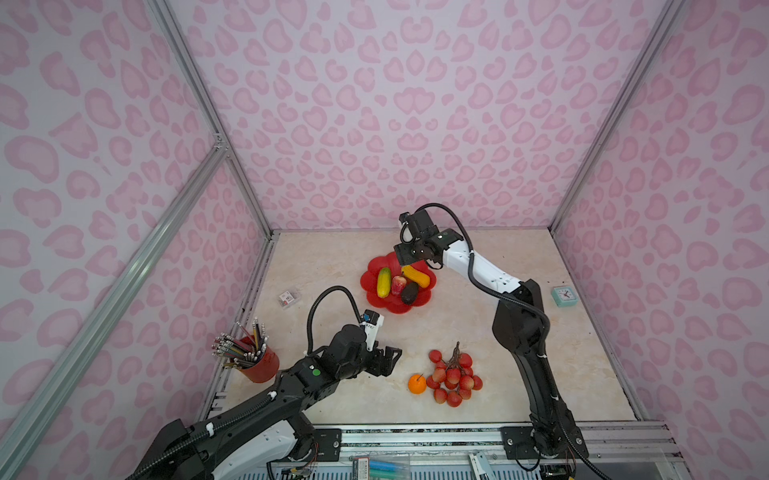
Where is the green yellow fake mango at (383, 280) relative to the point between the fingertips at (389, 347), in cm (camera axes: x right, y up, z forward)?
-2.3, 16.5, 21.1
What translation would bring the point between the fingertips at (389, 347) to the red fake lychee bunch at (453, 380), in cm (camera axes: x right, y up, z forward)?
17.0, -8.4, -1.1
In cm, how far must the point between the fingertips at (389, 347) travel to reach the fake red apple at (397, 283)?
26.1
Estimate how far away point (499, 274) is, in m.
0.619
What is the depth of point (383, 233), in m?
1.225
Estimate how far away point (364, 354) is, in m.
0.698
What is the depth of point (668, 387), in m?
0.770
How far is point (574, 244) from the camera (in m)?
1.154
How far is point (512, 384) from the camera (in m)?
0.843
